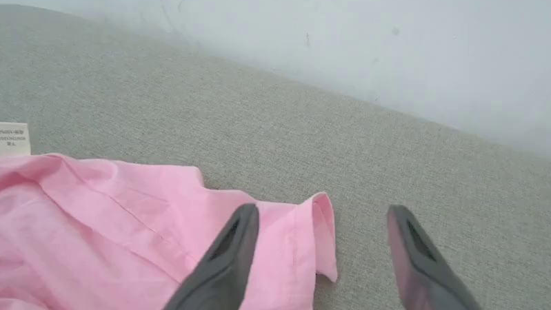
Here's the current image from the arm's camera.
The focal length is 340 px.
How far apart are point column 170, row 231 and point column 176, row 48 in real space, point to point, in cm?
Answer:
34 centimetres
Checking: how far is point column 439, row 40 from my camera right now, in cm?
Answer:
42 centimetres
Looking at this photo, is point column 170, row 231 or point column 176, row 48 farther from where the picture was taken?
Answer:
point column 176, row 48
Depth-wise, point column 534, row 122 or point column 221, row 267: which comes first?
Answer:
point column 221, row 267
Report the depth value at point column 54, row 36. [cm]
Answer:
51 centimetres
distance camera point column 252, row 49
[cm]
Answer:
59 centimetres
